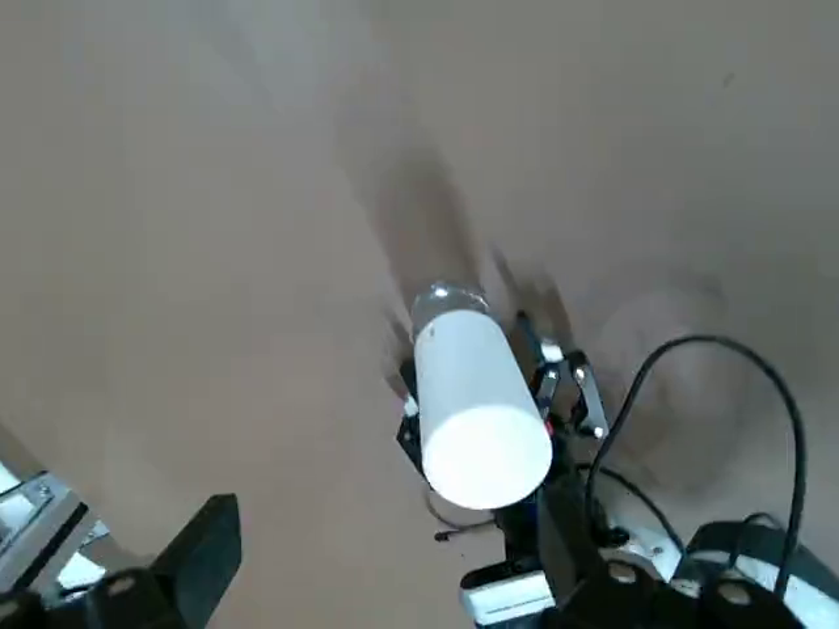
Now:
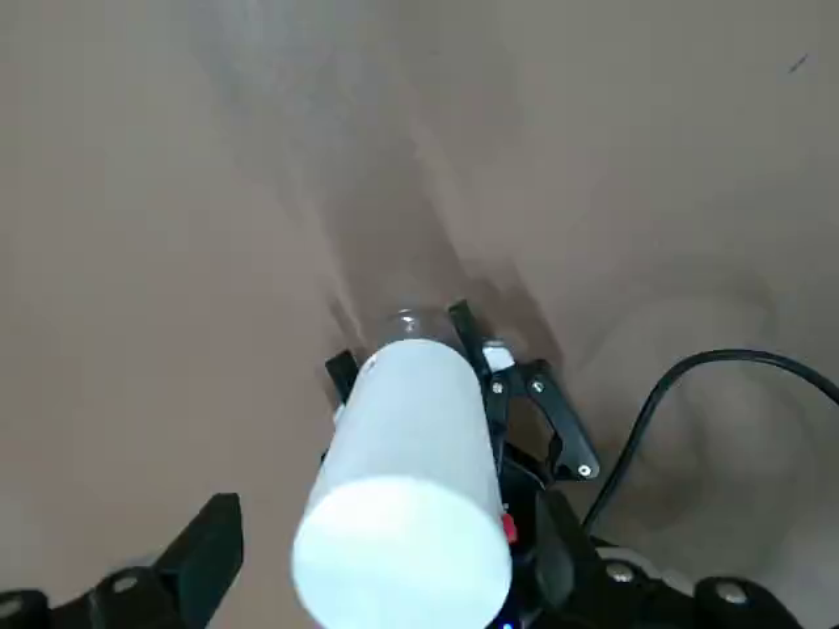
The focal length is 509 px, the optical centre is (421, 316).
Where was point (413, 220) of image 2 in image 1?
[442, 216]
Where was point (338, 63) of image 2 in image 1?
[380, 97]
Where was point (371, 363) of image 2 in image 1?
[430, 332]
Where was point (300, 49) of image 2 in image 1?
[349, 87]
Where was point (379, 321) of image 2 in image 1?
[418, 294]
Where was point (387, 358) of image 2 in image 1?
[442, 325]
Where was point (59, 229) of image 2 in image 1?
[158, 240]
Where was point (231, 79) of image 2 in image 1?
[294, 113]
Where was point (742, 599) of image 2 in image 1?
on the gripper
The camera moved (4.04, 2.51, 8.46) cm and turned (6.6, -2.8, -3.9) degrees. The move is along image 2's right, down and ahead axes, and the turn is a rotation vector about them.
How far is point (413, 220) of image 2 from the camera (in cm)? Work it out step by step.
Same point in image 1: (442, 216)
Lens distortion: small
With the camera's turn undone = (442, 216) rotated by (-6.6, 2.8, 3.9) degrees = (471, 278)
Shift in x = 471 − 413 = 58 px
Pixels from centre = 471 − 421 = 50 px
Depth = (focal length × move right − pixels from centre × move ahead) / shift = (509 × 4.04 − 50 × 8.46) / 58 = (2056.36 − 423) / 58 = 1633.36 / 58 = 28.2 cm
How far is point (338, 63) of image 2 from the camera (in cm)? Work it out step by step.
Same point in image 1: (380, 97)
Lens distortion: small
With the camera's turn undone = (380, 97) rotated by (-6.6, 2.8, 3.9) degrees = (419, 162)
Shift in y = 162 − 63 = 99 px
Pixels from centre = 162 − 316 = -154 px
Depth = (focal length × move down − pixels from centre × move ahead) / shift = (509 × 2.51 − (-154) × 8.46) / 99 = (1277.59 − (-1302.84)) / 99 = 2580.43 / 99 = 26.1 cm
